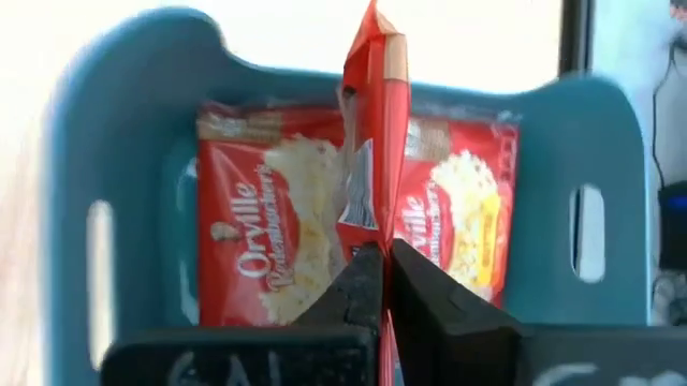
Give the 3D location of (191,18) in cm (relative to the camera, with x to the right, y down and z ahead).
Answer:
(-5.1, -5.9, 11.6)

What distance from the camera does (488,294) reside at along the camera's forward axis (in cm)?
23.8

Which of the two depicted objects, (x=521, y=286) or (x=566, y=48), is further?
(x=566, y=48)

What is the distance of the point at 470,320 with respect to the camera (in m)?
0.059

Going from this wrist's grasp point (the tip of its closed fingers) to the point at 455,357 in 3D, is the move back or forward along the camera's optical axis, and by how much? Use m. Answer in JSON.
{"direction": "back", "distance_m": 0.058}

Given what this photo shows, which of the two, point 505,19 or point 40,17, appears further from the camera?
point 505,19

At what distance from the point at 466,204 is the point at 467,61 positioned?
146mm

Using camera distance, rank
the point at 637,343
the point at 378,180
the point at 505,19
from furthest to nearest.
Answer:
the point at 505,19 → the point at 378,180 → the point at 637,343

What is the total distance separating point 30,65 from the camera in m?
0.185

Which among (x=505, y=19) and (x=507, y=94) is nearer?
(x=507, y=94)

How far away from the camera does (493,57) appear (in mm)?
313

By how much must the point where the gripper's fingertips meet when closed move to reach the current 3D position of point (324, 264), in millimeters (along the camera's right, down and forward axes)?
(-21, 20, 86)

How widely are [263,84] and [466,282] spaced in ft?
0.576

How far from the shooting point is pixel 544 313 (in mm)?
239

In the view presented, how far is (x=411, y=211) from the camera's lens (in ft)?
0.703

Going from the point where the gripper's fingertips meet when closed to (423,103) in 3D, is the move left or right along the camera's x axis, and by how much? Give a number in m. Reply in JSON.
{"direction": "right", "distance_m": 0.036}

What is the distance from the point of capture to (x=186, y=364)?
0.118 feet

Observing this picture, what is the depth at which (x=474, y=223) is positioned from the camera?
0.230m

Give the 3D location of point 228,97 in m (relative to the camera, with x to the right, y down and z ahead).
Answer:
(-0.057, -0.049, 0.172)

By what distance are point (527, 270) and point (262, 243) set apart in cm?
19.3

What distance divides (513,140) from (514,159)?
0.041ft

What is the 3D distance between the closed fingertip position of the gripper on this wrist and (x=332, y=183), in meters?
0.089

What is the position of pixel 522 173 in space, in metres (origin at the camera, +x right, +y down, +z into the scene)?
(0.128, -0.016, 0.249)

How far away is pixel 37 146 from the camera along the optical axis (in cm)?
18.6

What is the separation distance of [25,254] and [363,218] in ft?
0.638

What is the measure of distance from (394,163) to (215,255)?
116 millimetres

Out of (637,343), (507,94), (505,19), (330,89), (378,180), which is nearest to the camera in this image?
(637,343)
